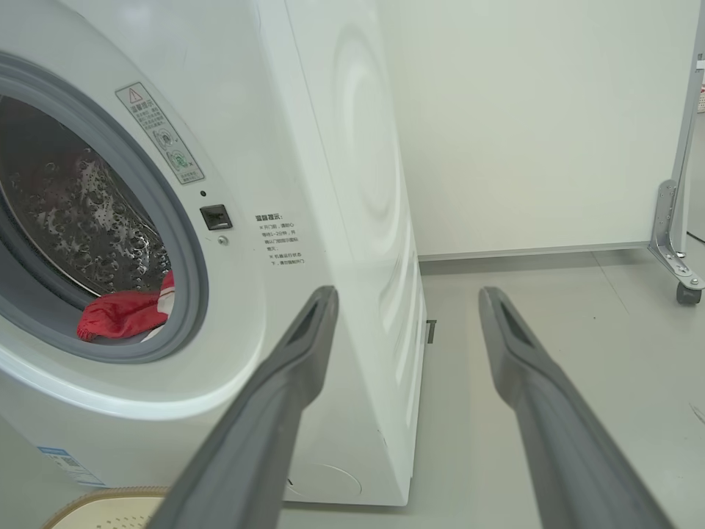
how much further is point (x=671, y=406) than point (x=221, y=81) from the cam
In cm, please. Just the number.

26.7

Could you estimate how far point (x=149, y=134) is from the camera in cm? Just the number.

29.6

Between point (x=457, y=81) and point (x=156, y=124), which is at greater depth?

point (x=457, y=81)

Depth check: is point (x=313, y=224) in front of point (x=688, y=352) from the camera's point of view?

yes

